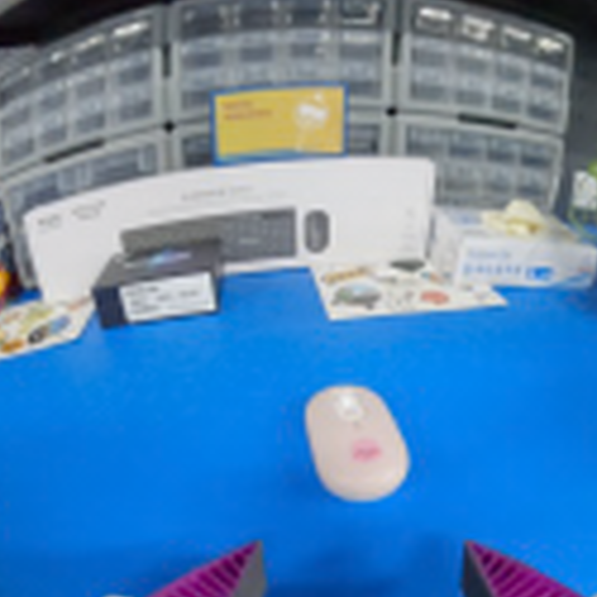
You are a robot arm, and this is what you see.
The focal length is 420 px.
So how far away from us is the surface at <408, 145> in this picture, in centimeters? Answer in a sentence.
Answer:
The estimated depth of the surface at <408, 145> from the camera is 54.3 cm.
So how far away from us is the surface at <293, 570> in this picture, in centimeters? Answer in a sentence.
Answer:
The estimated depth of the surface at <293, 570> from the camera is 19.6 cm.
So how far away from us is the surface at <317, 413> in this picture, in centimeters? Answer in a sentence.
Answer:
The estimated depth of the surface at <317, 413> from the camera is 27.8 cm.
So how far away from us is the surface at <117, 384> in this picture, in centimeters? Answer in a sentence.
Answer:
The estimated depth of the surface at <117, 384> from the camera is 35.9 cm.
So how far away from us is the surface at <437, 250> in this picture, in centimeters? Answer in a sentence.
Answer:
The estimated depth of the surface at <437, 250> from the camera is 52.6 cm.
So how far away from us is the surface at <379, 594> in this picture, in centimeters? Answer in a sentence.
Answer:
The estimated depth of the surface at <379, 594> from the camera is 17.8 cm.
